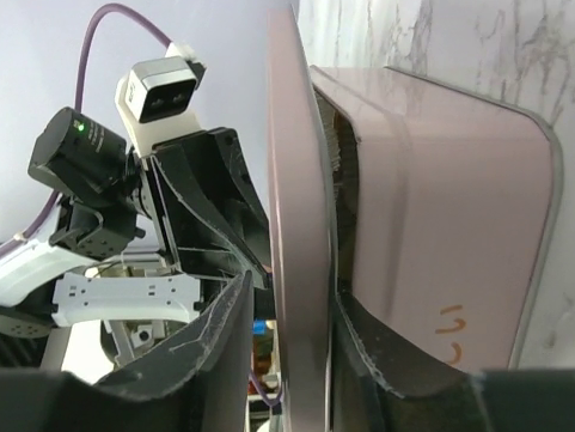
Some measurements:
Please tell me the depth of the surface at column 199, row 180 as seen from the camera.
Relative to the camera, the surface at column 199, row 180 sits at a depth of 357 millimeters.
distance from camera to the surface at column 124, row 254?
Judging by eye, the surface at column 124, row 254 is 1040 millimeters from the camera.
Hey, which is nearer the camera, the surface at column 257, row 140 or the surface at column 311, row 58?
Comparing the surface at column 257, row 140 with the surface at column 311, row 58, the nearer to the camera is the surface at column 311, row 58.
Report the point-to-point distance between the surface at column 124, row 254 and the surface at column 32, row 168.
The estimated distance from the surface at column 32, row 168 to the surface at column 124, row 254 is 687 millimeters.
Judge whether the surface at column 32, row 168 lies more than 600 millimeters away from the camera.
No.
